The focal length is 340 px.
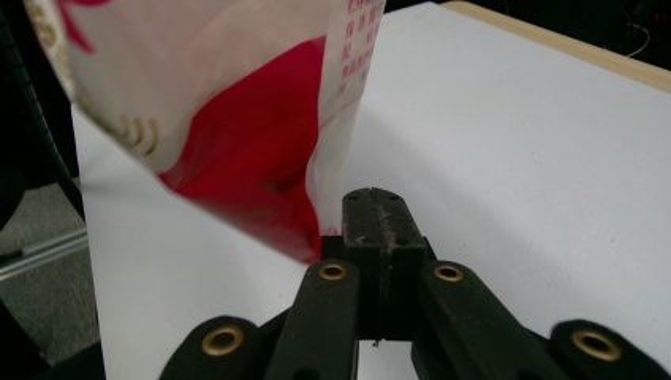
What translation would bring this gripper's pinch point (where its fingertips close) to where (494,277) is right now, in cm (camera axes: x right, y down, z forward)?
(8.6, 4.3, 9.0)

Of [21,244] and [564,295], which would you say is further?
[21,244]

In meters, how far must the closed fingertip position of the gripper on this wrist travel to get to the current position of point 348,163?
0.169

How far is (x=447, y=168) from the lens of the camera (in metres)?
0.268

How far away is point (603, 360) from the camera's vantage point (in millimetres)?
51

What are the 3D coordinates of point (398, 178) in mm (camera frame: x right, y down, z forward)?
(49, -10, 264)

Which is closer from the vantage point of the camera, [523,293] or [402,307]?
[402,307]

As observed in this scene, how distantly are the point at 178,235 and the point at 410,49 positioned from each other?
0.330 meters

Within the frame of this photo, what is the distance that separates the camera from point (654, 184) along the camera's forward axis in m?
0.244

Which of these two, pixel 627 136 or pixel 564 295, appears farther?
pixel 627 136

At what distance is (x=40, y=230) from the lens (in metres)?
1.142

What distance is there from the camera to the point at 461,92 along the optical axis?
13.40 inches

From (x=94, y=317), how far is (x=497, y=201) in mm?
1084

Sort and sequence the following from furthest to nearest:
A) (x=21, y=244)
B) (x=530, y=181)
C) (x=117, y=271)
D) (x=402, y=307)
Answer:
(x=21, y=244) > (x=530, y=181) > (x=117, y=271) > (x=402, y=307)

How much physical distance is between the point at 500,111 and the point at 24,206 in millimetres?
1561

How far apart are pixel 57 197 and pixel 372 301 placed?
1.543 m

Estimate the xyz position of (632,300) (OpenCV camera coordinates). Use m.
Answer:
(0.165, 0.060, 0.189)

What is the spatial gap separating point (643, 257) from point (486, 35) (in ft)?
1.060

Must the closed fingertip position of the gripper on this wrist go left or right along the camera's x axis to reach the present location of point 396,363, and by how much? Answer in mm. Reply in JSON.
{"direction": "right", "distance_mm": 23}

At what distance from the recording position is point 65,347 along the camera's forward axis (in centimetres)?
87.9

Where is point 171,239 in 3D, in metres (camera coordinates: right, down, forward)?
(-0.113, 0.034, 0.237)

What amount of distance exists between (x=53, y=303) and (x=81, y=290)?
7.4 centimetres

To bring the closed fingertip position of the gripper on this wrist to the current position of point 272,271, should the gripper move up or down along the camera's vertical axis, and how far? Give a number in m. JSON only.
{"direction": "down", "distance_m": 0.042}

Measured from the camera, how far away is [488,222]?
23.0 cm

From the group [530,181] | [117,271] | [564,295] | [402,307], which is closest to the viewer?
[402,307]

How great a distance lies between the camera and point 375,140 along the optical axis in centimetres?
29.6

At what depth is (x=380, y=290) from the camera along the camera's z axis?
0.257 ft
